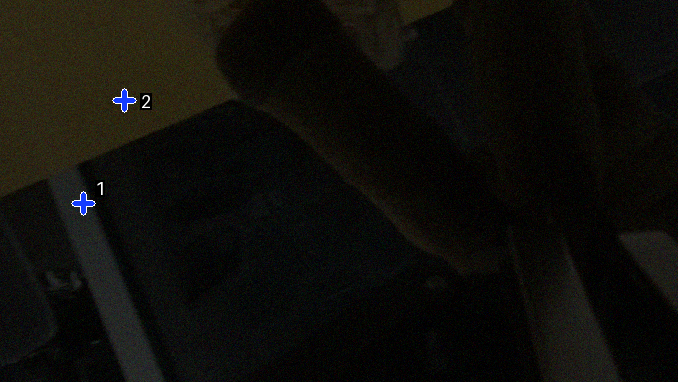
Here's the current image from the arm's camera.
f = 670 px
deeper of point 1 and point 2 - point 1
